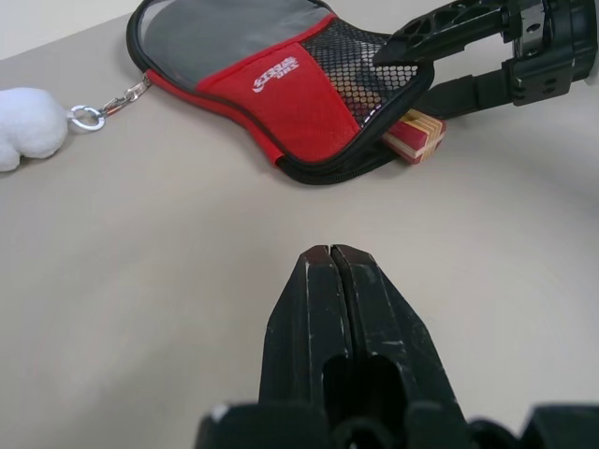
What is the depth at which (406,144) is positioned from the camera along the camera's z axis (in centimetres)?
22.0

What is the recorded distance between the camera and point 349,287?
7.2cm

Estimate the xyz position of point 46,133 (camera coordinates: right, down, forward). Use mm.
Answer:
(-151, -56, 218)

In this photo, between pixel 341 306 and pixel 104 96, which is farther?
pixel 104 96

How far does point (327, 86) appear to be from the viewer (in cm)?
22.4

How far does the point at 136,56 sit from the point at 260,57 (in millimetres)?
103

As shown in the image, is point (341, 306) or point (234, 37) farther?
point (234, 37)

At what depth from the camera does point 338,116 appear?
214 mm

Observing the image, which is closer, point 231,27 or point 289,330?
point 289,330

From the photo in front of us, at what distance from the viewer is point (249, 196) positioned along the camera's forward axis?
22.1cm

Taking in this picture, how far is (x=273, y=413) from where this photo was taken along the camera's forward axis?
0.176 ft

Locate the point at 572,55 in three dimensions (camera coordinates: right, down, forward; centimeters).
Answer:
(13.8, -8.7, 18.4)

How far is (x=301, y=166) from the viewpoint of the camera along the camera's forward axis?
0.711 feet

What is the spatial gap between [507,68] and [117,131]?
0.25 m

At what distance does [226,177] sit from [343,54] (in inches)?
4.35

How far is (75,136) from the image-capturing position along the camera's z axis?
0.25 meters

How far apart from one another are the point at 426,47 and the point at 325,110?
63 mm
